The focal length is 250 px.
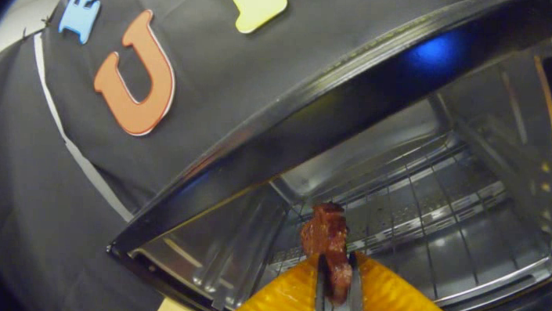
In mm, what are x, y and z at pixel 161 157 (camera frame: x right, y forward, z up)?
(-304, 612, -7)

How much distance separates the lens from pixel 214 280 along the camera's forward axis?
0.633 feet

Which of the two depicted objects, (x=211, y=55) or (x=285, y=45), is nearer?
(x=285, y=45)

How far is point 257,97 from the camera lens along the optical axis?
47.5cm

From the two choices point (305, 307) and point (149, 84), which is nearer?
point (305, 307)

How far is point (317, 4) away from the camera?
14.61 inches

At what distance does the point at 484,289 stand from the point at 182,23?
0.657 metres

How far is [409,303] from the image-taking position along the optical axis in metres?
0.076

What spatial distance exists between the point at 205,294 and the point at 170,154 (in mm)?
486

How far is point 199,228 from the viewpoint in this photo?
21.5 centimetres

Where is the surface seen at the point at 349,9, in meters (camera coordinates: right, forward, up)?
(0.109, 0.357, 0.296)

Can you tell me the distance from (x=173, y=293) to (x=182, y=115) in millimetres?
461

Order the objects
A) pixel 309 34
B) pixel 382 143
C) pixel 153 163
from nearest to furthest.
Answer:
pixel 382 143, pixel 309 34, pixel 153 163

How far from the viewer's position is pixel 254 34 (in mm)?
428

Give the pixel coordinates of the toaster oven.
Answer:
(538, 128)

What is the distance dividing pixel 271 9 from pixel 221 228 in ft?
1.392

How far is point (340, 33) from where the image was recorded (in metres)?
0.381

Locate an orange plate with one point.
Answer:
(381, 297)

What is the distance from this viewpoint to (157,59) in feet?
1.671
